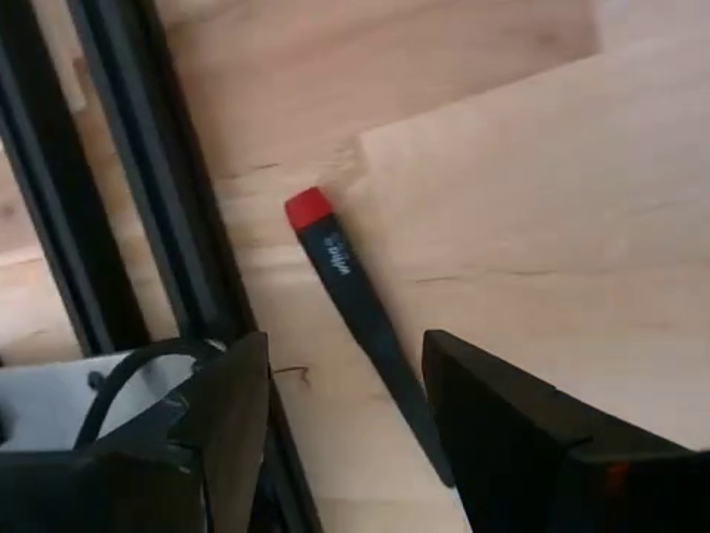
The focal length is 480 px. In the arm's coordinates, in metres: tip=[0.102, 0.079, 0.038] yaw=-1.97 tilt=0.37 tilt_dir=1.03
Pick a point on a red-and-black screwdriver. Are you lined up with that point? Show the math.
Red-and-black screwdriver: at (360, 326)
Where the gripper would land: (389, 288)
Offset right in the picture ≈ -0.008 m
Offset up in the picture ≈ -0.012 m
Picture right, in the arm's axes = (cos(yaw), sin(yaw)) = (cos(-1.97), sin(-1.97)) = (-0.389, -0.921)
Picture up, in the arm's axes = (-sin(yaw), cos(yaw)) = (0.921, -0.389)
Move = offset right * picture right + offset up * picture up = -0.008 * (-0.389, -0.921) + (-0.012) * (0.921, -0.389) = (-0.008, 0.012) m
Target = tip + move = (0.102, 0.079) + (-0.008, 0.012) = (0.094, 0.091) m
Distance to move = sqrt((-0.008)^2 + 0.012^2) = 0.014 m
Lined up (within 0.02 m)? 0.014 < 0.02, so yes
